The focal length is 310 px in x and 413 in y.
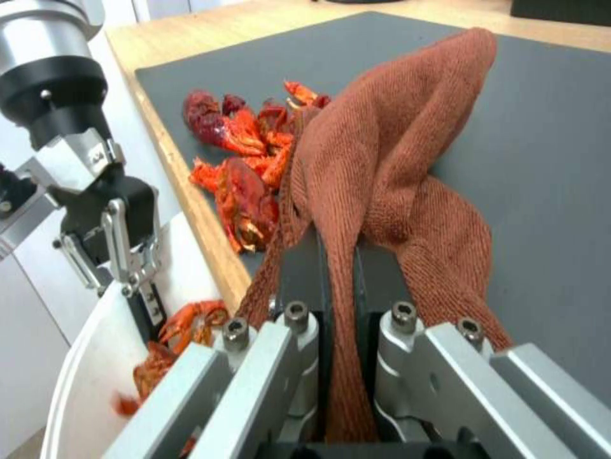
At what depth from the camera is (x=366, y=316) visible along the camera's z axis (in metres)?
0.091

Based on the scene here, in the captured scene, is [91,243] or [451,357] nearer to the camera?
[451,357]

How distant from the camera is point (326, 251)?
0.380ft

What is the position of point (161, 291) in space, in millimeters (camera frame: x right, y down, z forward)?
(-135, 43, 289)

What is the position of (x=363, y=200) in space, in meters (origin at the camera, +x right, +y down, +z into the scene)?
(0.023, -0.009, 0.127)

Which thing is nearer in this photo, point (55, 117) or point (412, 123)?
point (412, 123)

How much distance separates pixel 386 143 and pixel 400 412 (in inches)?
3.65

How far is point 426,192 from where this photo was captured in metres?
0.152

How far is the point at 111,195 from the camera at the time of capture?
0.768ft

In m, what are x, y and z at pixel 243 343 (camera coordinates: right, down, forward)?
(-0.017, 0.024, 0.087)

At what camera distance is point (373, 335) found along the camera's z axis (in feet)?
0.301

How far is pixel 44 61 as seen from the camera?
0.733 feet

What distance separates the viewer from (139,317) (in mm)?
258

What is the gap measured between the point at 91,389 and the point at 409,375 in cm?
23.6

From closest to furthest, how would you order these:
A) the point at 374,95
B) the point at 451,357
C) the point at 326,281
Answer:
the point at 451,357, the point at 326,281, the point at 374,95

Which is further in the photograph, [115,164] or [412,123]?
[115,164]

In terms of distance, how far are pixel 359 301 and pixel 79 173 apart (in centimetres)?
22.7

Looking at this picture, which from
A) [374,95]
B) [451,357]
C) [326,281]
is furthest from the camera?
[374,95]

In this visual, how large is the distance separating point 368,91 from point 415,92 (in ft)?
0.083

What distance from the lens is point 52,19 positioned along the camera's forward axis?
0.231 m

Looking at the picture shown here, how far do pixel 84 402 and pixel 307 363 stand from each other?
0.211 meters

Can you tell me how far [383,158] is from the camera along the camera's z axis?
14.6 cm

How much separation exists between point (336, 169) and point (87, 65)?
9.01 inches
